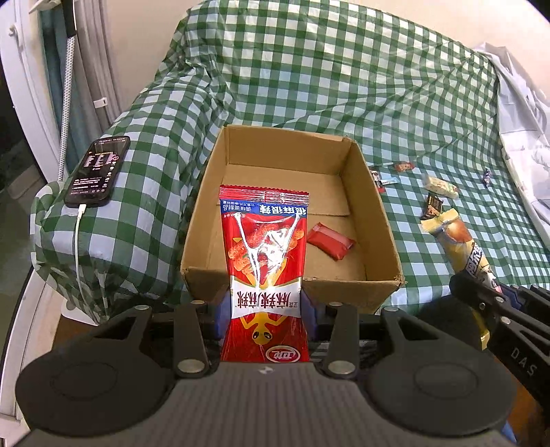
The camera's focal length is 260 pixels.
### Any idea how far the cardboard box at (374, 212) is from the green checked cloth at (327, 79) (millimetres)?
505mm

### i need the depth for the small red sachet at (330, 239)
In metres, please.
0.434m

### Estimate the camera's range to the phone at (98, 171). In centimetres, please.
31.5cm

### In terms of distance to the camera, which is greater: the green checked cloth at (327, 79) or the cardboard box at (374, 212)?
the green checked cloth

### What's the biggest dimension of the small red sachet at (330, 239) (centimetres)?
7.8cm

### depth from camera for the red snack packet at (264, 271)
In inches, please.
5.8in

